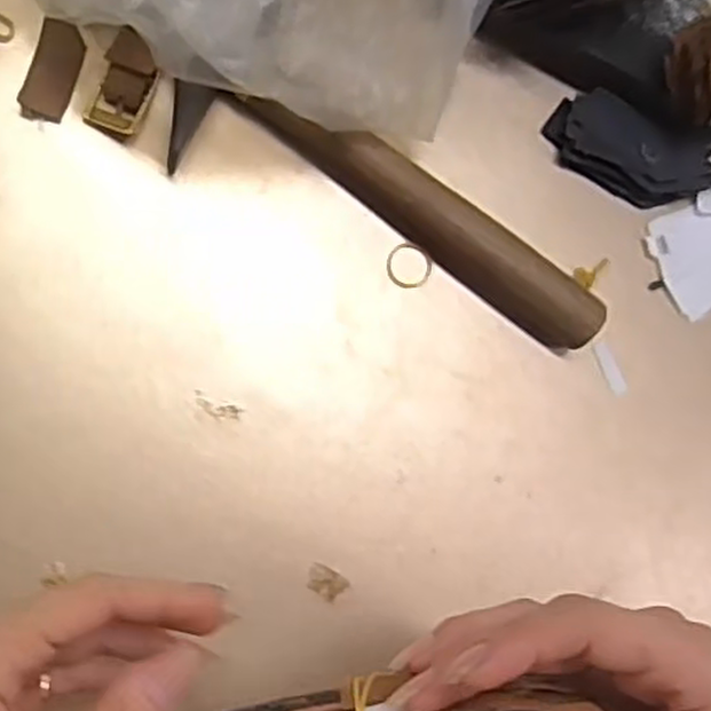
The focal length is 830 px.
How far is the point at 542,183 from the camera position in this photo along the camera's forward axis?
0.40 meters

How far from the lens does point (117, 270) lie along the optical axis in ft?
1.11

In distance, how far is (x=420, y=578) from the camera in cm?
35.3

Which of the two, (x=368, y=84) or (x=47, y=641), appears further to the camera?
(x=368, y=84)

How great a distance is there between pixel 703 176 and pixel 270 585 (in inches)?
10.59

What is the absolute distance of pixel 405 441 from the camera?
14.22 inches

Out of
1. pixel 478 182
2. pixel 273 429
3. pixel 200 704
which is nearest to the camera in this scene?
pixel 200 704

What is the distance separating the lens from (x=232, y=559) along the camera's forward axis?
0.33 metres

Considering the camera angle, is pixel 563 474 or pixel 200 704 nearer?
pixel 200 704

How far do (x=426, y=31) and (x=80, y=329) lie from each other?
0.582ft

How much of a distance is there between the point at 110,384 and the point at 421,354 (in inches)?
5.32

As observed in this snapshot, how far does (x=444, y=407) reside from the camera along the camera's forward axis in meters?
0.37

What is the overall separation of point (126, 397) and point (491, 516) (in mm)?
165

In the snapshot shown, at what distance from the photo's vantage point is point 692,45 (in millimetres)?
382

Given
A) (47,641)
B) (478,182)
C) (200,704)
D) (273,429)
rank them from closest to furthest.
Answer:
1. (47,641)
2. (200,704)
3. (273,429)
4. (478,182)

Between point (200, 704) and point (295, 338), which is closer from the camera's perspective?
point (200, 704)

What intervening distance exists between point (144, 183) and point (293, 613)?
0.19 meters

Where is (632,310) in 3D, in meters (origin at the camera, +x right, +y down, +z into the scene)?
(0.124, -0.019, 0.399)

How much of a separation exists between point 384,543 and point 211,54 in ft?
0.67

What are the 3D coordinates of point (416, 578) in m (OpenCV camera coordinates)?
(0.025, 0.095, 0.352)

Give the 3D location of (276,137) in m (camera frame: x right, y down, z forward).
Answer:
(-0.035, -0.094, 0.367)

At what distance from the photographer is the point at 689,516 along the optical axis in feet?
1.28

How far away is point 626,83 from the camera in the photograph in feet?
1.32
